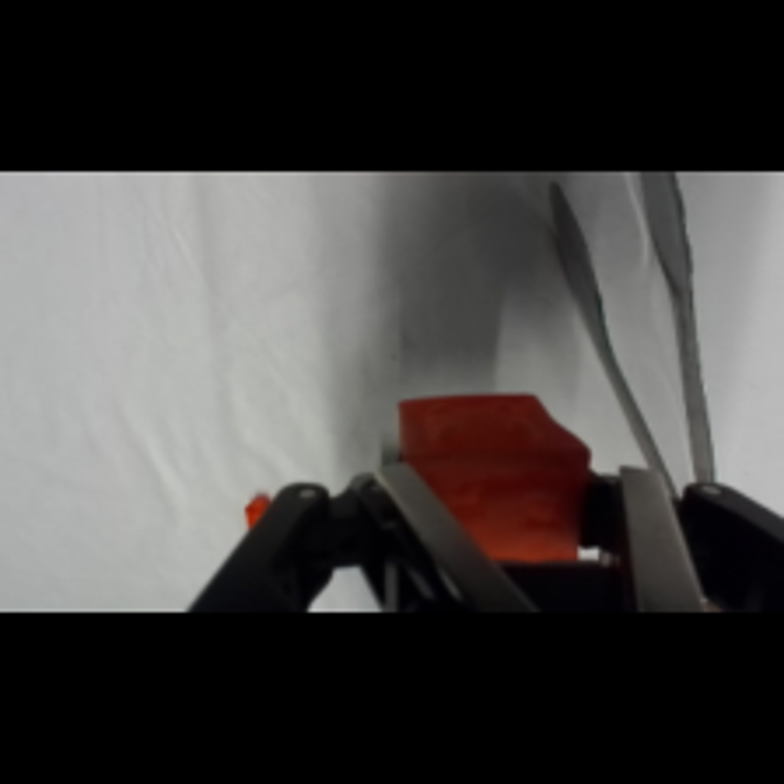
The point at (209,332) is 0 mm above the tabletop.
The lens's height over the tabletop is 271 mm.
